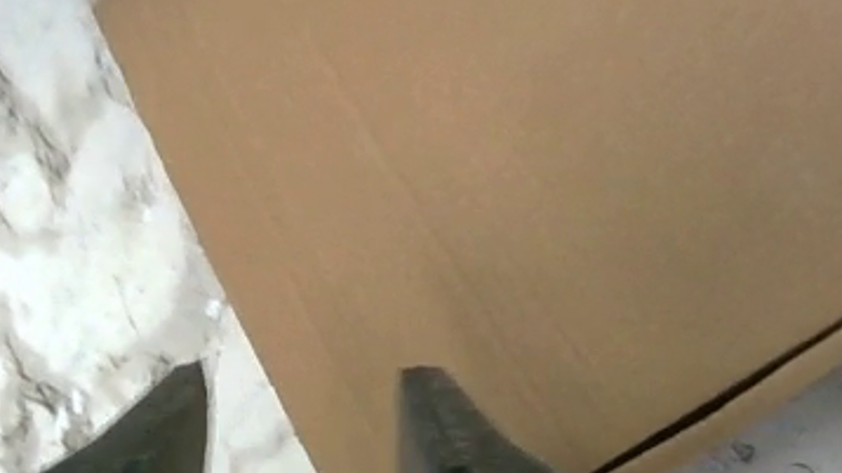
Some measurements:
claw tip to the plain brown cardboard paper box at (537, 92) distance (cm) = 9
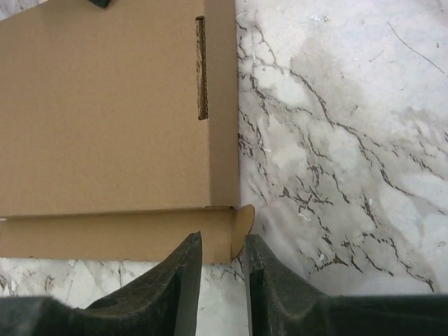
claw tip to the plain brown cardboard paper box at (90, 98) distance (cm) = 11
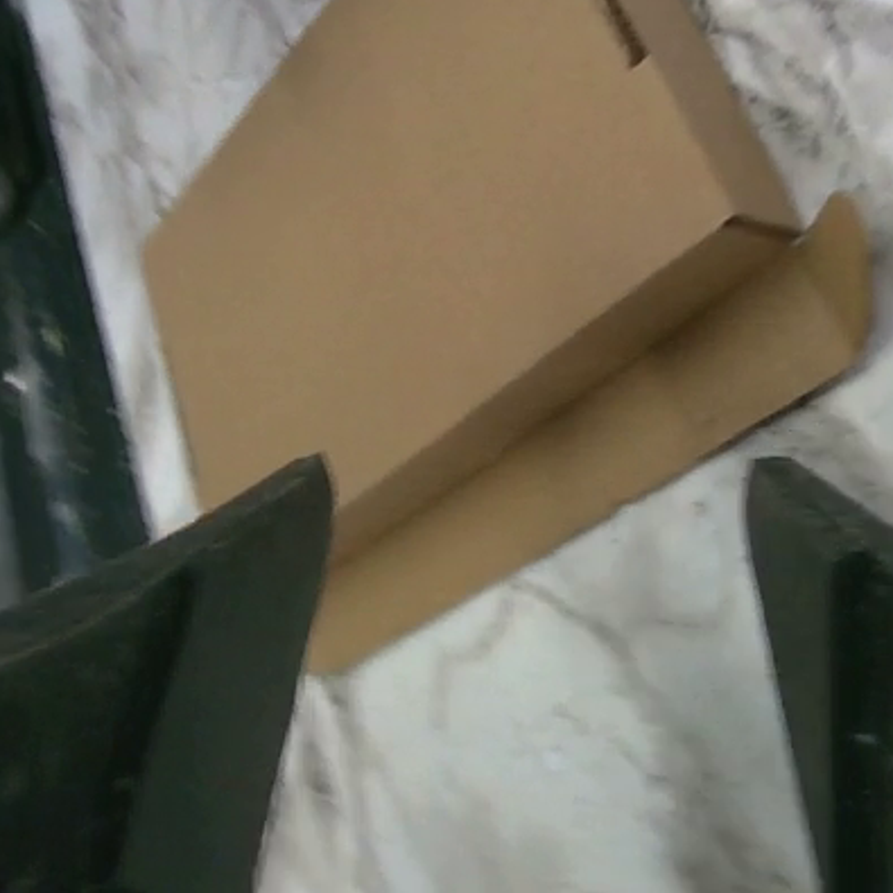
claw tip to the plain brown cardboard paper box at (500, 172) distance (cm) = 8
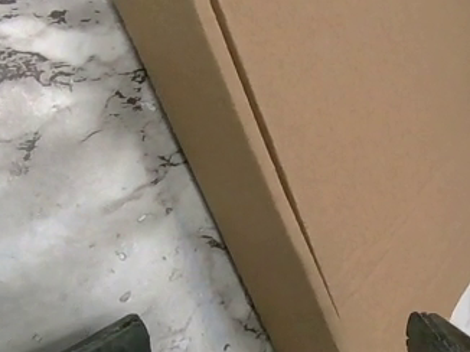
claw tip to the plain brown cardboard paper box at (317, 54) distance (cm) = 8
